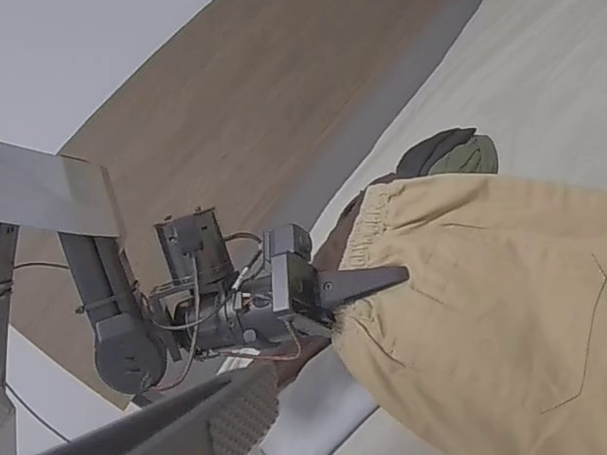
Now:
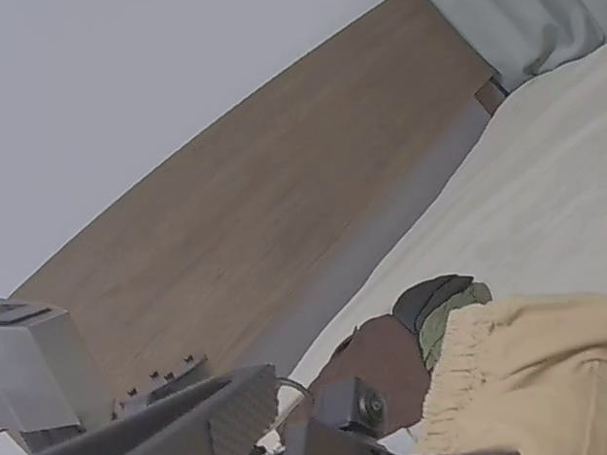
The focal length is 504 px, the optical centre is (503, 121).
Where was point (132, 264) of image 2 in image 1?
[136, 152]
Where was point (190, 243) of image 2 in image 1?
[193, 127]
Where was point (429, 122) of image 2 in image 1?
out of view
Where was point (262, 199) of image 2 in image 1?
[261, 78]
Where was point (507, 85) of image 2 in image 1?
out of view
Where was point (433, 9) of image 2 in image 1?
out of view
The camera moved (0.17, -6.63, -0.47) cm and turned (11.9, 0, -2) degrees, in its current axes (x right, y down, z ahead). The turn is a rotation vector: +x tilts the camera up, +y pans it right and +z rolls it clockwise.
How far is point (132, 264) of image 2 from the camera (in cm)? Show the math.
In image 1: (136, 152)
Lens distortion: too large to triangulate
Estimated depth ~ 82.3 cm
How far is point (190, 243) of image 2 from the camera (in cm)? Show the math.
In image 1: (193, 127)
Lens distortion: too large to triangulate
Estimated depth ~ 90.8 cm
